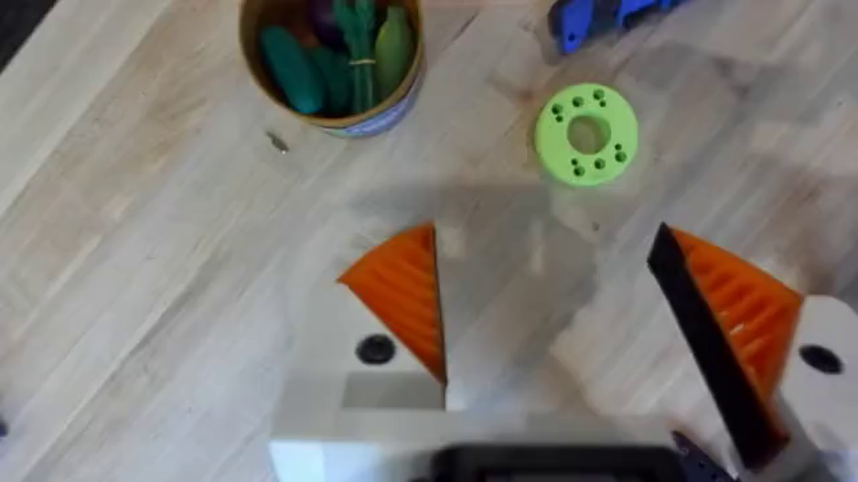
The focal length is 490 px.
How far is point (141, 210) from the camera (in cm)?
47.8
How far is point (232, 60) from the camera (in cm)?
47.5
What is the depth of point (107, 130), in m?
0.478
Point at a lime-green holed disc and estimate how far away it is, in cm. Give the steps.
Pixel: (594, 102)
Endpoints: (535, 134), (637, 134)
Span in the image = 637 − 535 = 102 px
Physical span ≈ 8.7 cm
Depth = focal length × physical span ÷ span in the image = 490 × 8.7 ÷ 102 = 41.8 cm
